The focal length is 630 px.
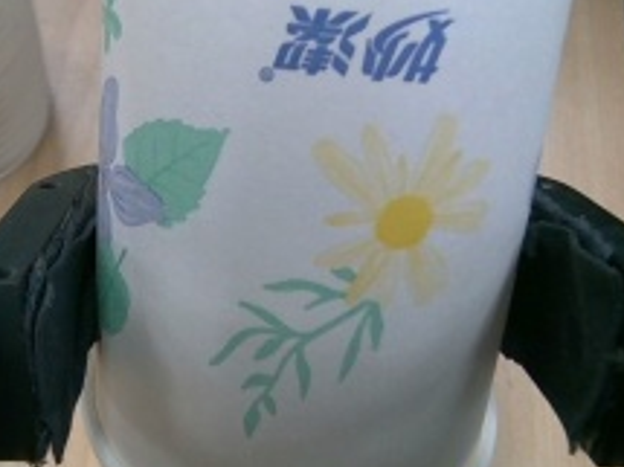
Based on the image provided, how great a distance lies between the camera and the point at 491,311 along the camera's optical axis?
8.4 centimetres

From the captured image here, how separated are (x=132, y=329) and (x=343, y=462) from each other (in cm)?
3.2

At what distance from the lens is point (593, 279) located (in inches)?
3.03

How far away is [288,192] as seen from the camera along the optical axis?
0.065 metres

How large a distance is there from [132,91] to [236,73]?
14mm

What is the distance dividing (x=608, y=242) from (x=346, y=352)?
0.033m

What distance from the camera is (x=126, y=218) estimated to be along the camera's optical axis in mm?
73

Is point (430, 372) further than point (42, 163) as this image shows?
No

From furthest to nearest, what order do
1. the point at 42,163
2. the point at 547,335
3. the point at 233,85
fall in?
the point at 42,163, the point at 547,335, the point at 233,85

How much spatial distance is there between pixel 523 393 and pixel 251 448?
17.0 centimetres

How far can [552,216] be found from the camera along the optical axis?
0.085 metres

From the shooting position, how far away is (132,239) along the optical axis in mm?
73

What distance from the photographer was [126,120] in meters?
0.068

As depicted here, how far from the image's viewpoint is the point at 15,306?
0.064 metres

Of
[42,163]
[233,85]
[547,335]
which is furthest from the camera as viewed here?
[42,163]

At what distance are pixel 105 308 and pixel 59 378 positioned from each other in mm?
11

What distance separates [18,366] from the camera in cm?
6.7

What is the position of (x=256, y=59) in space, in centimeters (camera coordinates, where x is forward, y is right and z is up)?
(6.0, -0.5, 1.7)

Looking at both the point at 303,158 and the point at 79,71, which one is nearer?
the point at 303,158

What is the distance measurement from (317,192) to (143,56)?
0.077 ft

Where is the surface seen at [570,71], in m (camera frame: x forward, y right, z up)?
(0.283, 0.109, 0.070)

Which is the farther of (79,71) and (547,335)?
(79,71)

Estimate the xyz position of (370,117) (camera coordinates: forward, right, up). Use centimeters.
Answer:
(6.2, 0.5, 1.1)
